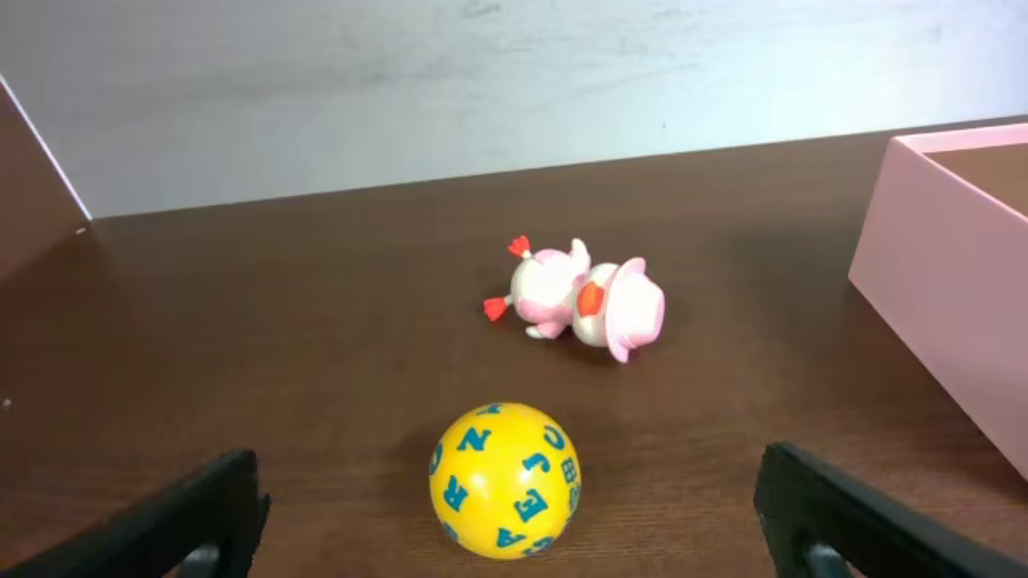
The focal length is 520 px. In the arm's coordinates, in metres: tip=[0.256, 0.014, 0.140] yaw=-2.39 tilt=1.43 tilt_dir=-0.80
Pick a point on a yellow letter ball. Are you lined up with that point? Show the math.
Yellow letter ball: pixel (505, 479)
Where the gripper would land, going straight down: below the picture
Gap right in the picture ≈ -0.014 m
Gap up in the picture ≈ 0.069 m
Picture right, in the arm's axes = (cos(yaw), sin(yaw)) = (cos(-2.39), sin(-2.39)) = (-0.731, -0.683)
Picture up, in the arm's axes = (-sin(yaw), cos(yaw)) = (0.683, -0.731)
Move = gap right × picture right + gap up × picture up = -0.014 × (-0.731, -0.683) + 0.069 × (0.683, -0.731) = (0.057, -0.041) m
New position = tip + move = (0.256, 0.014) + (0.057, -0.041) = (0.313, -0.027) m
Length of the move = √(0.057² + (-0.041)²) = 0.070 m
Lined up (within 0.02 m)? 0.070 ≥ 0.02, so no
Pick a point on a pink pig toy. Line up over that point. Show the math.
Pink pig toy: pixel (580, 301)
Where the gripper would land, going straight down: below the picture
Gap right in the picture ≈ 0.029 m
Gap up in the picture ≈ 0.195 m
Picture right, in the arm's axes = (cos(yaw), sin(yaw)) = (cos(-2.39), sin(-2.39)) = (-0.731, -0.683)
Picture up, in the arm's axes = (-sin(yaw), cos(yaw)) = (0.683, -0.731)
Move = gap right × picture right + gap up × picture up = 0.029 × (-0.731, -0.683) + 0.195 × (0.683, -0.731) = (0.112, -0.162) m
New position = tip + move = (0.256, 0.014) + (0.112, -0.162) = (0.368, -0.148) m
Length of the move = √(0.112² + (-0.162)²) = 0.197 m
Lined up to begin with (within 0.02 m)? 0.197 ≥ 0.02, so no
